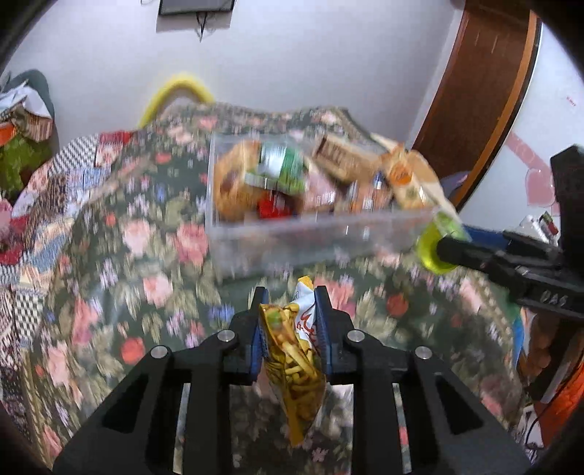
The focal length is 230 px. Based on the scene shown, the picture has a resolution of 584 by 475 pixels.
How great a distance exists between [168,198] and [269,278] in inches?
6.67

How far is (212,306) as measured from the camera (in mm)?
195

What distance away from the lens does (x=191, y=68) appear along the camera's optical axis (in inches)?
35.55

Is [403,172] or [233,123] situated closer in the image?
[403,172]

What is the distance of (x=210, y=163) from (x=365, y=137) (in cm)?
45.6

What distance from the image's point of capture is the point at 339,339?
77 mm

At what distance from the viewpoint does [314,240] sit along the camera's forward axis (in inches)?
7.77

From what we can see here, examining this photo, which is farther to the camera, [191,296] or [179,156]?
[179,156]

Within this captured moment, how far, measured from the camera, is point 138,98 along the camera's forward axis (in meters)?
0.876

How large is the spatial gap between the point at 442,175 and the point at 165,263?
2.236 m

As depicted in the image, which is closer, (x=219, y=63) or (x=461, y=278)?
(x=461, y=278)

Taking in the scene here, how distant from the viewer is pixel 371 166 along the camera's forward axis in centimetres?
24.4

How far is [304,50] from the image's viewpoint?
41.38 inches

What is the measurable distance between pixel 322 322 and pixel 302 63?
1537 millimetres

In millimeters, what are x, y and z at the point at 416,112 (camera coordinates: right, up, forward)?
(1238, 1234, 1745)

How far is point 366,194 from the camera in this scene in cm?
23.5

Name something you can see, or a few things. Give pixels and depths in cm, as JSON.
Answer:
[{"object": "floral cover", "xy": [120, 255], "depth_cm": 19.2}]

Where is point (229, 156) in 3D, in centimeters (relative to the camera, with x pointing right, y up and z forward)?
(-6.7, 8.3, 22.0)
